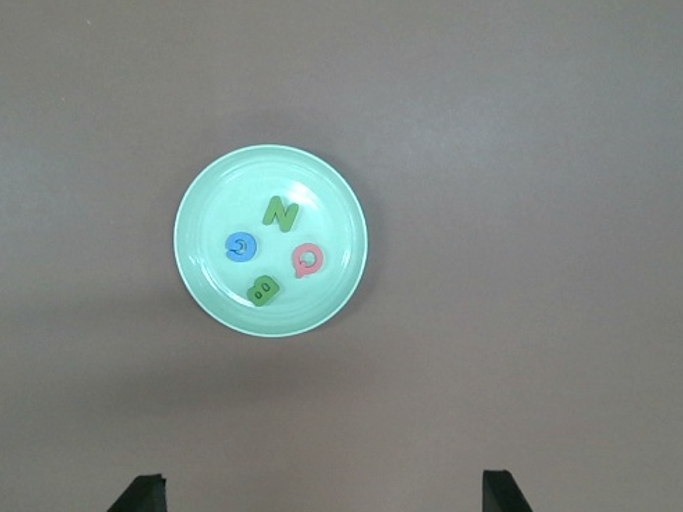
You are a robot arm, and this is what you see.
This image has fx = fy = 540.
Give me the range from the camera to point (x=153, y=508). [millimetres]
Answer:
138 millimetres
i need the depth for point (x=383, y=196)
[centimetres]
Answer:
57.6 centimetres
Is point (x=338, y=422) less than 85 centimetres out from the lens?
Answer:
Yes
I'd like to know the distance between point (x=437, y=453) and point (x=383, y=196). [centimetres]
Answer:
29.9 centimetres
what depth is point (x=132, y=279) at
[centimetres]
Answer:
58.5 centimetres
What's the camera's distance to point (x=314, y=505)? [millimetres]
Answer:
609 millimetres
